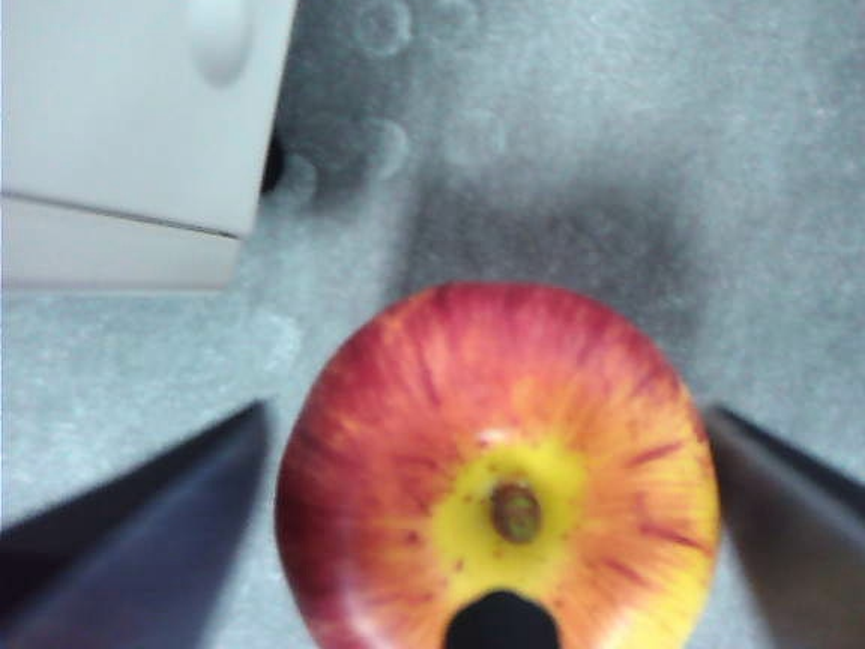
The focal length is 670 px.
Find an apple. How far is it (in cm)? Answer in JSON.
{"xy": [499, 437], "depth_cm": 9.8}
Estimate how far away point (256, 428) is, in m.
0.114
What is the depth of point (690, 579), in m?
0.097
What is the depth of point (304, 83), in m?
0.170
